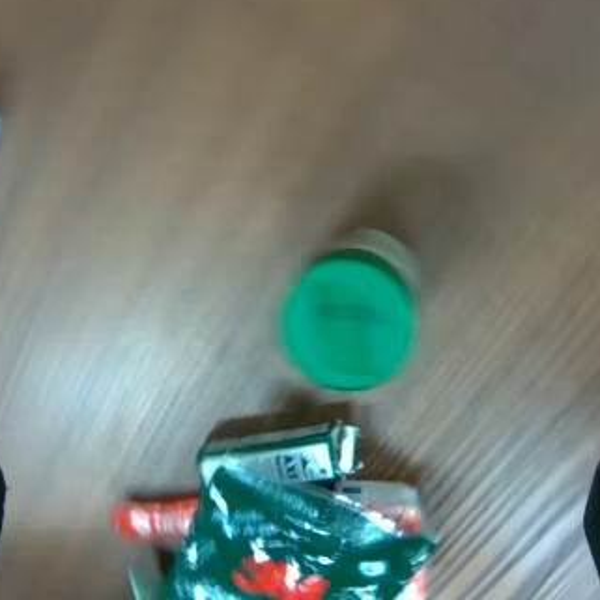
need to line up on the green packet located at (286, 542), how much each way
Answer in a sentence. 0.6 centimetres left and 23.4 centimetres down should do it.
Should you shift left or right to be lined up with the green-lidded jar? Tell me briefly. Right!
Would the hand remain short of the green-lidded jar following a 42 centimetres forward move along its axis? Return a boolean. false
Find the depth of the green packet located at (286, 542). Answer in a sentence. It's about 36.4 centimetres away.
